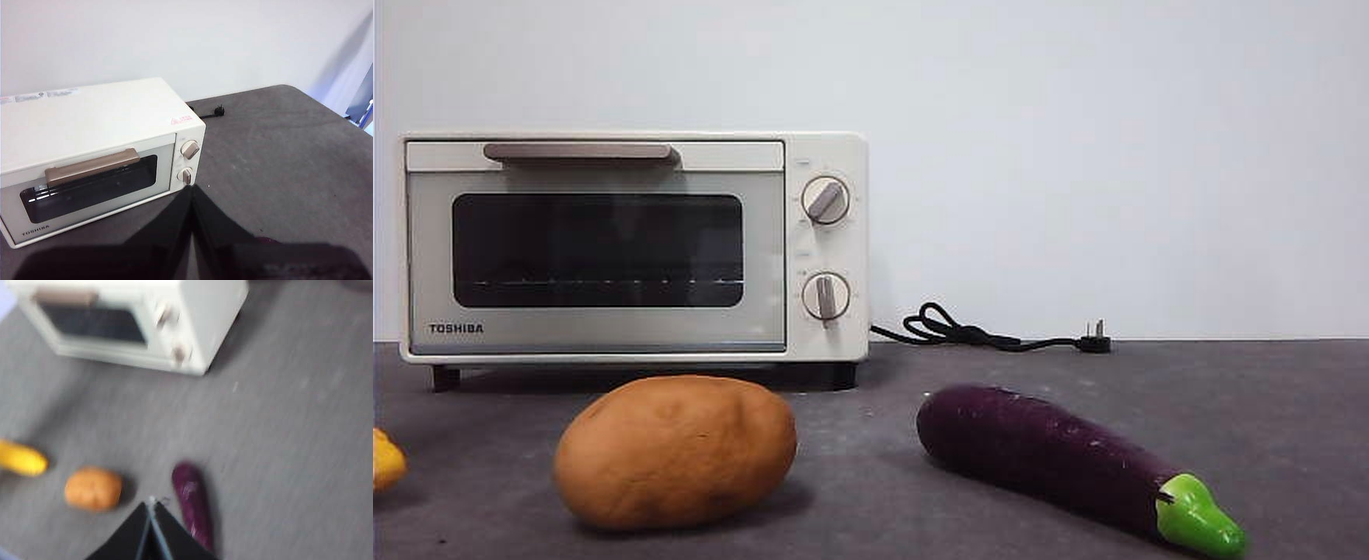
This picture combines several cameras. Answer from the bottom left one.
- would 20 centimetres of forward travel leave the gripper short of the eggplant at pixel 194,504
= Yes
- The eggplant at pixel 194,504 sideways from the fingers: how far? [centimeters] Use signs: + is right.
= 5.6
